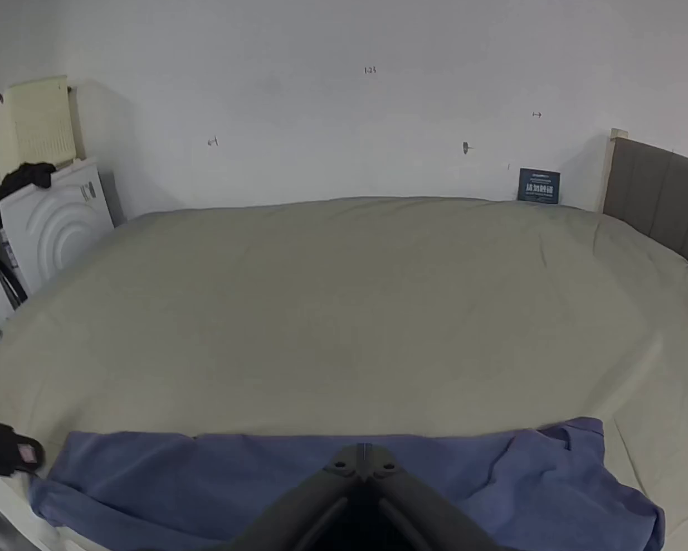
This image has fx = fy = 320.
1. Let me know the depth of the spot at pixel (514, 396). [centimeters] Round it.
~32 cm.
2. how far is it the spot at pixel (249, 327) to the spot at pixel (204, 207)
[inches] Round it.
~40 in.
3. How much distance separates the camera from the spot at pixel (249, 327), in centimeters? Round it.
~48 cm.
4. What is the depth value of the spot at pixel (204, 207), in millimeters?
~1313 mm.
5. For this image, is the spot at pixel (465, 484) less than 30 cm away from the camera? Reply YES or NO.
YES.
